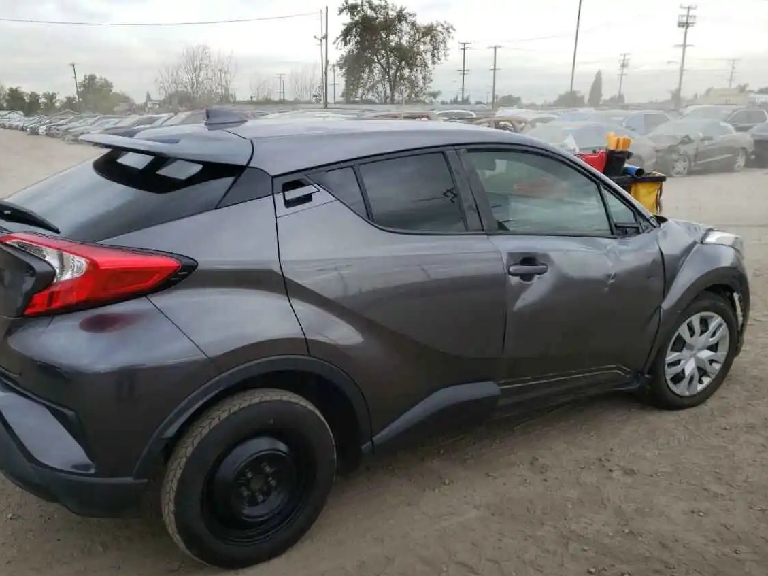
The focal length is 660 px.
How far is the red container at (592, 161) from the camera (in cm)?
582.4
